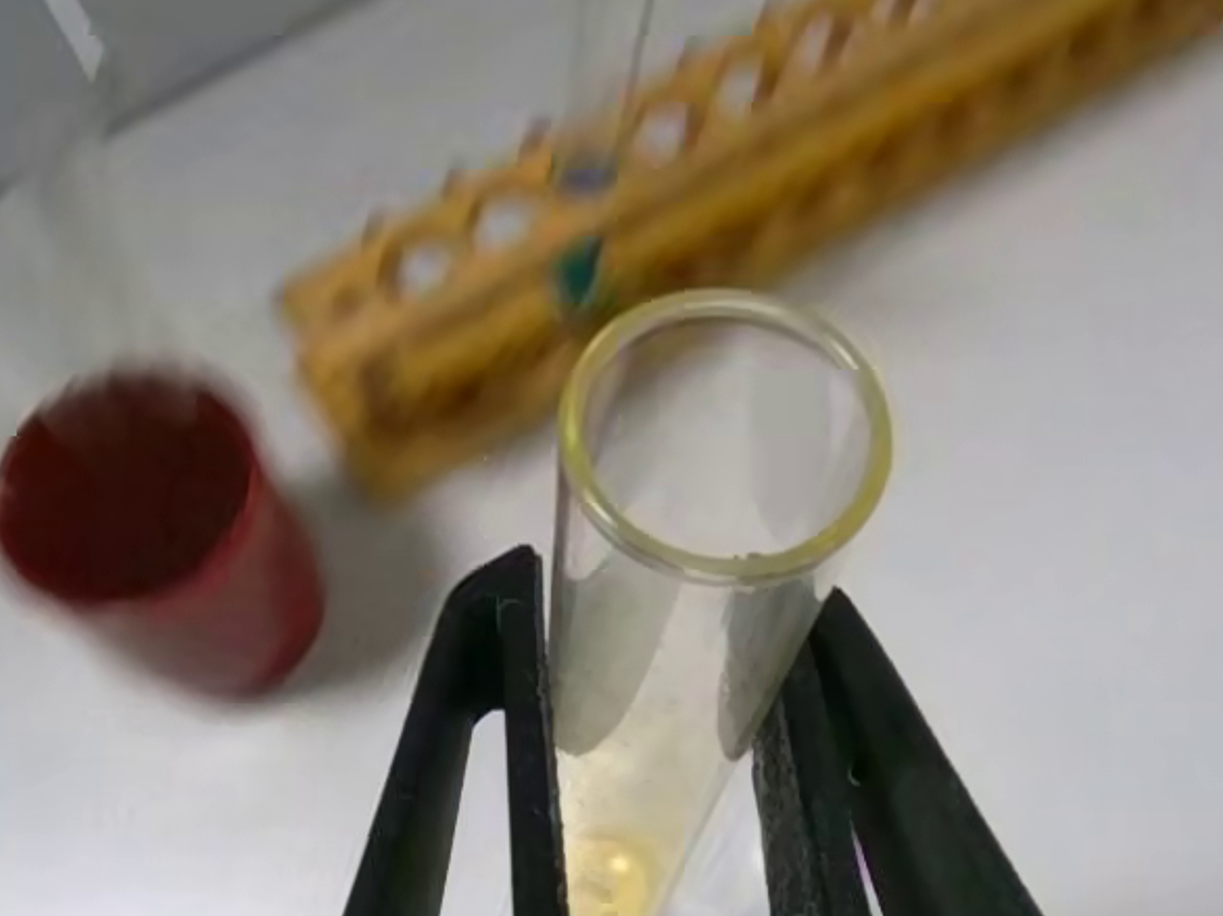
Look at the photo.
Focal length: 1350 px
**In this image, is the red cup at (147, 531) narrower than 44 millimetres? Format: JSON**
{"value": false}

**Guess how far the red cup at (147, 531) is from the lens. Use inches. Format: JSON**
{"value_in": 16.7}

